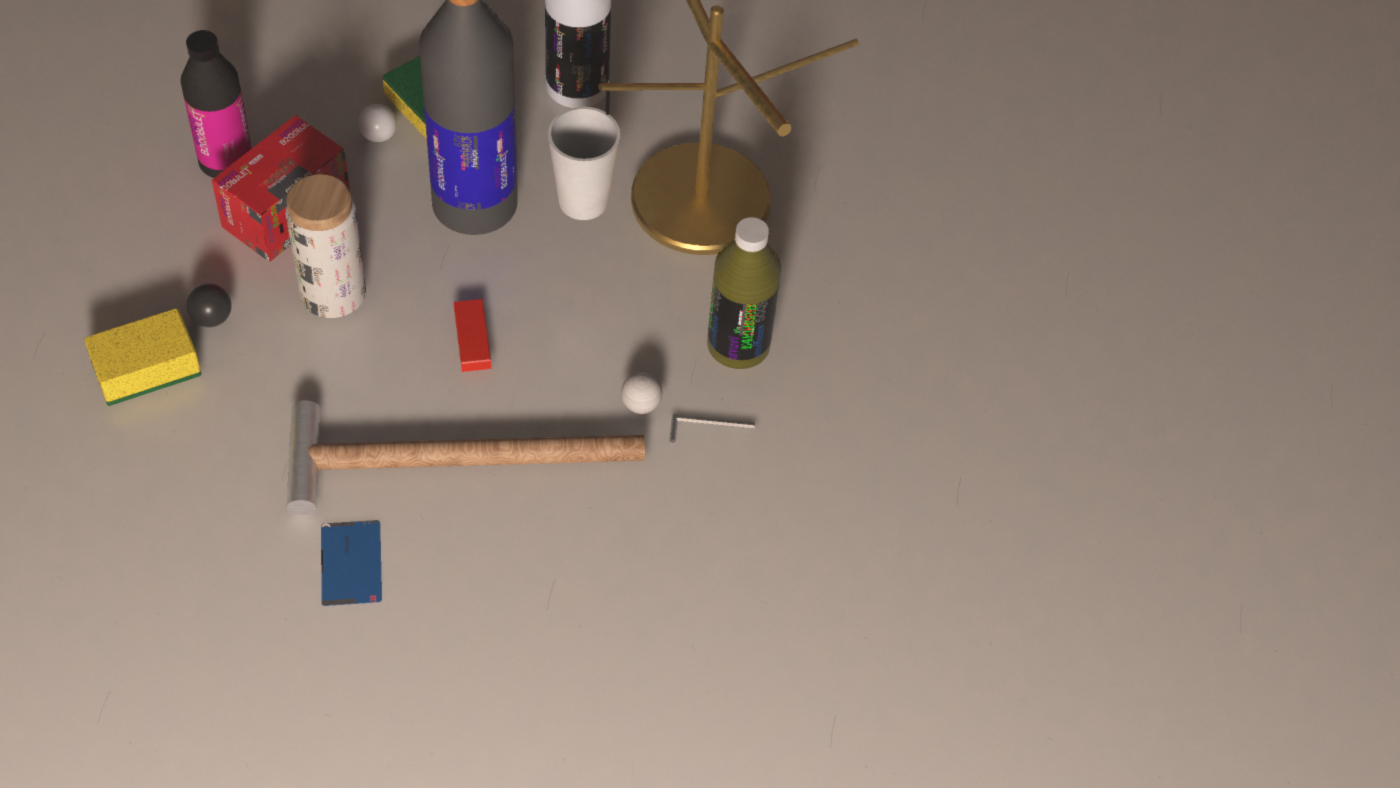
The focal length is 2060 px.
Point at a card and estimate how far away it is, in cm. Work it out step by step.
Location: (351, 563)
Edge pixels: (321, 563), (380, 563)
Size in pixels = 380 - 321 = 59 px
Physical size ≈ 5.3 cm
Depth = focal length * physical size / size in pixels = 2060 * 5.3 / 59 = 185.1 cm
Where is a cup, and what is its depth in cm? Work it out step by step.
Location: (583, 159)
Edge pixels: (584, 107), (584, 219)
Size in pixels = 219 - 107 = 112 px
Physical size ≈ 10.9 cm
Depth = focal length * physical size / size in pixels = 2060 * 10.9 / 112 = 200.5 cm
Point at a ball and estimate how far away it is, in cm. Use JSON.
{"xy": [641, 393], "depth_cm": 196.0}
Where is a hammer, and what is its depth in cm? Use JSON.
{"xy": [432, 453], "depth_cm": 192.4}
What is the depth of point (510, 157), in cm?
204.1
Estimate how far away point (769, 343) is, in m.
2.02
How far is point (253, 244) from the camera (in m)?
2.06
